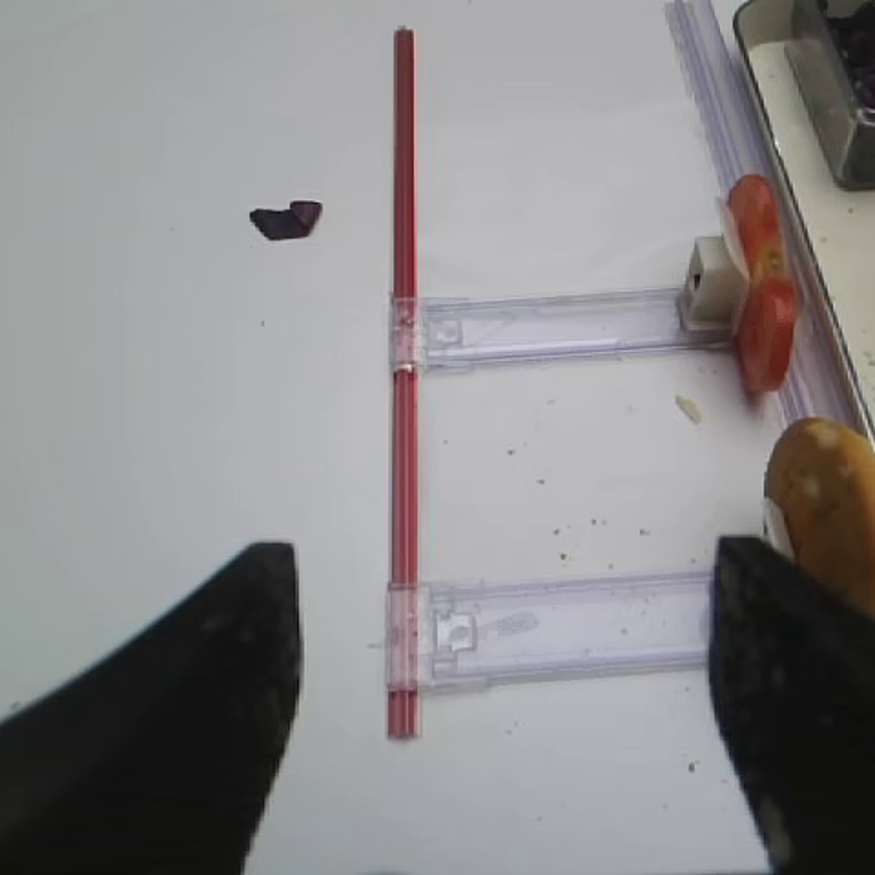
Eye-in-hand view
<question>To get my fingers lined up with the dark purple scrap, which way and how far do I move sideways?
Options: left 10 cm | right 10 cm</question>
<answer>left 10 cm</answer>
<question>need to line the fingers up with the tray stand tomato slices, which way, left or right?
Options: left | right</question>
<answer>right</answer>
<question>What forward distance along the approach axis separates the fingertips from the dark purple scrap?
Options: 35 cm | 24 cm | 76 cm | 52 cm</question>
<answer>35 cm</answer>
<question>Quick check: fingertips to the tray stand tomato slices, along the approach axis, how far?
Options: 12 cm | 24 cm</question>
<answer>24 cm</answer>
